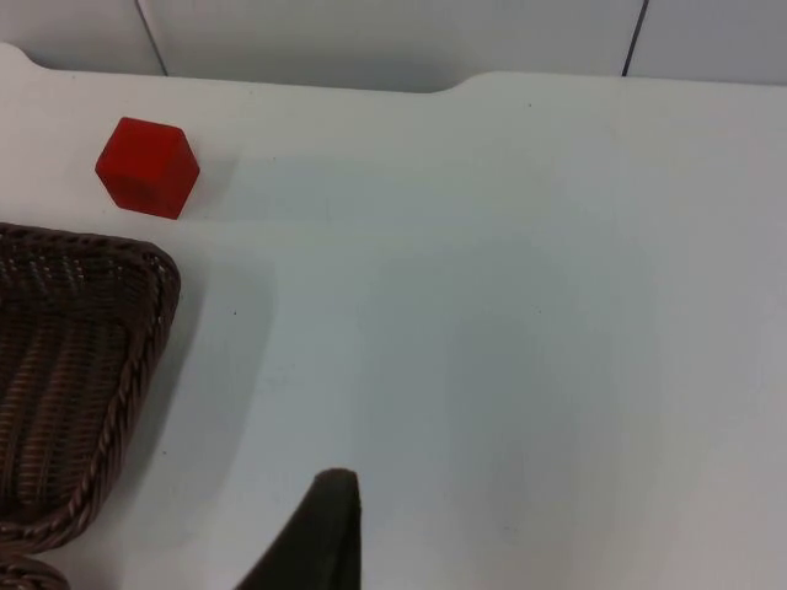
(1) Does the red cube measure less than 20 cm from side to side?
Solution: Yep.
